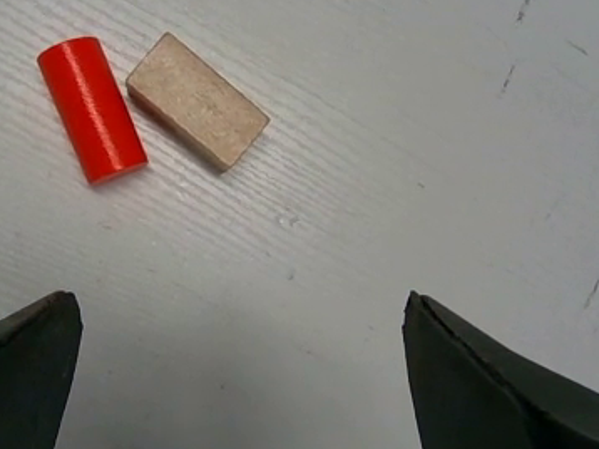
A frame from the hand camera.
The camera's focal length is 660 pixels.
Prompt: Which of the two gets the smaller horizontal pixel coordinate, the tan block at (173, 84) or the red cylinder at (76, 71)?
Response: the red cylinder

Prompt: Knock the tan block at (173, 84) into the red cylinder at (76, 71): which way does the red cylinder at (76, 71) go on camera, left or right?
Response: left

